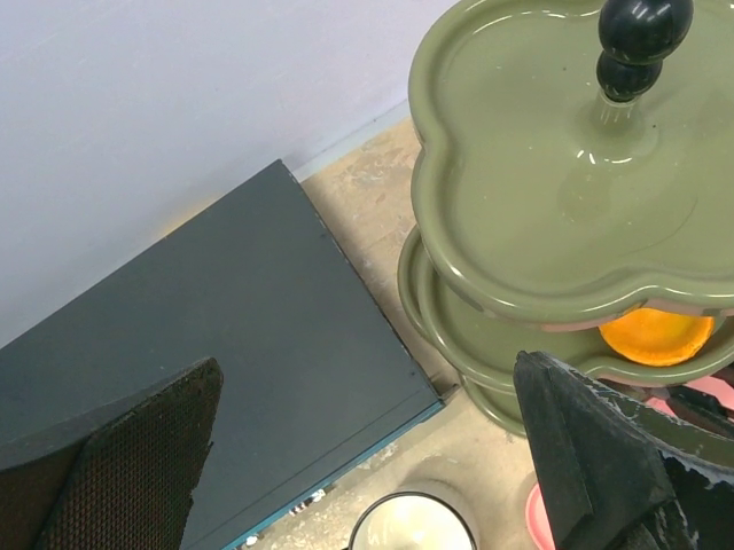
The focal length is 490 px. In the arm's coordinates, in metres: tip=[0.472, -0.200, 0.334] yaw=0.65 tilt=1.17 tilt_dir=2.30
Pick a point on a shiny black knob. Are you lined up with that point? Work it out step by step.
Shiny black knob: pixel (642, 28)
Going straight down, the gripper lands at: (456, 420)
Gap right in the image ≈ 0.090 m
Gap up in the image ≈ 0.108 m
Image right, in the arm's axes = (cos(yaw), sin(yaw)) = (cos(0.65), sin(0.65)) = (0.796, 0.605)
Image up, in the arm's axes = (-sin(yaw), cos(yaw)) = (-0.605, 0.796)
Move = gap right × image right + gap up × image up = 0.090 × (0.796, 0.605) + 0.108 × (-0.605, 0.796) = (0.006, 0.140) m
Target = tip + move = (0.472, -0.200) + (0.006, 0.140) = (0.478, -0.060) m
Length of the move = √(0.006² + 0.140²) = 0.140 m
Lined up (within 0.02 m)? 0.140 ≥ 0.02, so no
